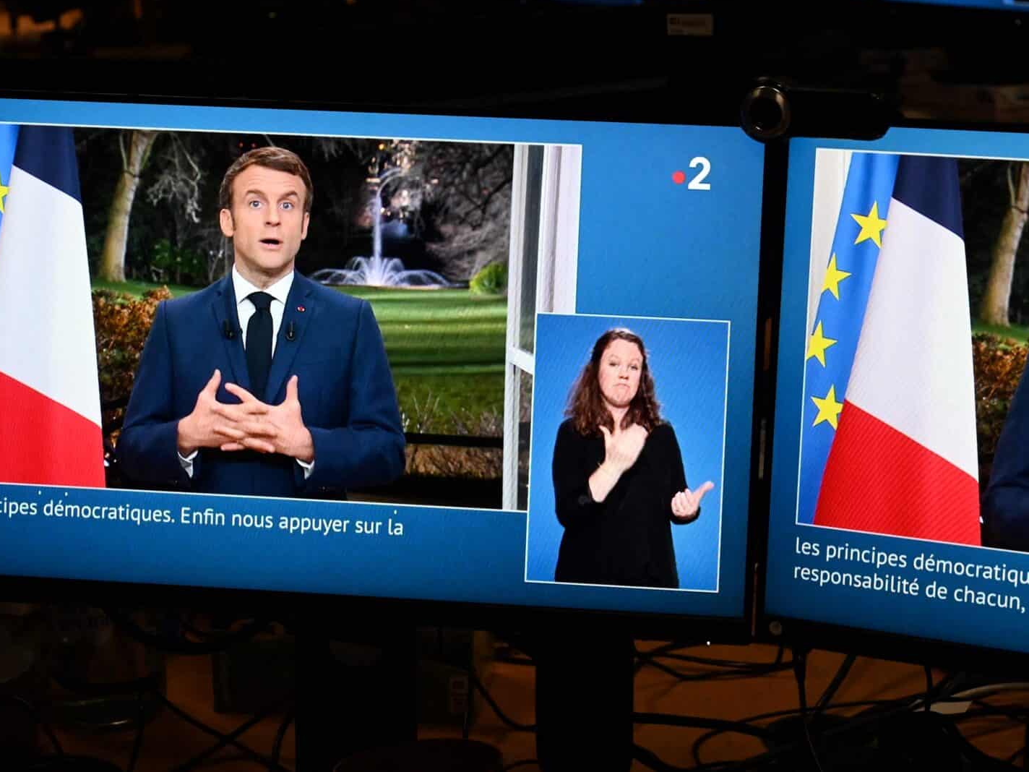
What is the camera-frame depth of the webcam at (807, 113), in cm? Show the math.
Edges: (740, 105), (890, 125)
Real size across the line of sight ≈ 10.7 cm
Size in pixels = √((890 − 740)² + (125 − 105)²) = 151 px
Focal length ≈ 1530 px
Depth = focal length × real size / size in pixels = 1530 × 10.7 / 151 = 108.4 cm
